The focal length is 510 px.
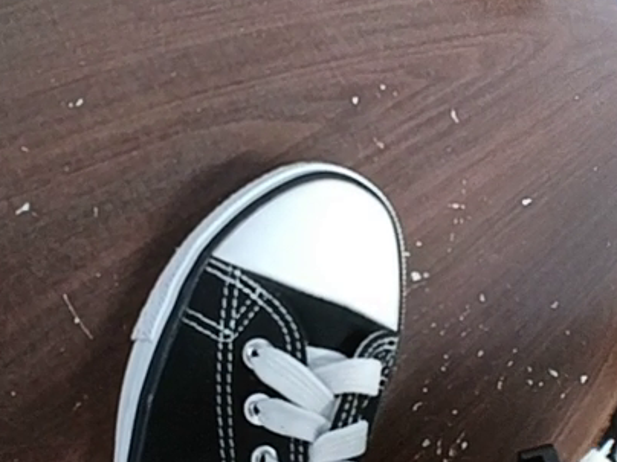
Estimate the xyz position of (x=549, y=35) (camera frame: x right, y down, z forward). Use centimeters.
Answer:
(19.2, -16.0, 36.5)

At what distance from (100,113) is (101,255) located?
0.057 meters

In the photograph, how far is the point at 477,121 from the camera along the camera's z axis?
28.9cm

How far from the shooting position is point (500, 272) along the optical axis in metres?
0.266

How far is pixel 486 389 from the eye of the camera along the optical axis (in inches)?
9.52

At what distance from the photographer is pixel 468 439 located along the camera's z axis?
229 millimetres

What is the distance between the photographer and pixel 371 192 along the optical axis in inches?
7.61

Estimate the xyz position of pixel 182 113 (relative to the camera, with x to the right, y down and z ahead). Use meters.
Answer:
(-0.052, -0.049, 0.206)

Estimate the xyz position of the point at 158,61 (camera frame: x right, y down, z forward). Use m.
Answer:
(-0.065, -0.073, 0.207)

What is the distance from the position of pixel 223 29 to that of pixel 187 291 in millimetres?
132

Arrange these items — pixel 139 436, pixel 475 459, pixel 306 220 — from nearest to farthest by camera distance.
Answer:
pixel 139 436 → pixel 306 220 → pixel 475 459

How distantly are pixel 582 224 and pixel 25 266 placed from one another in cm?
32.5

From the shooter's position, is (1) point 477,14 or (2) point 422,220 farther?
(1) point 477,14

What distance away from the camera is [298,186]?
17.9 cm

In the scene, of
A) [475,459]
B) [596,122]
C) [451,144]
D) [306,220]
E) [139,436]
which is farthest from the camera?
[596,122]

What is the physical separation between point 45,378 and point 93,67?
0.123 m

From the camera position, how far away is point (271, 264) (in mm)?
165

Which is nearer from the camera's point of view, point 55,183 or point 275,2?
point 55,183

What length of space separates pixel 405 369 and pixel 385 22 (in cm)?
19.0

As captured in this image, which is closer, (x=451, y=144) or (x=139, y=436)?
(x=139, y=436)

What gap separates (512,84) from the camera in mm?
318

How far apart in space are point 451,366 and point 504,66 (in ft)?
0.681

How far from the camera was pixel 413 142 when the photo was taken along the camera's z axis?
260 mm
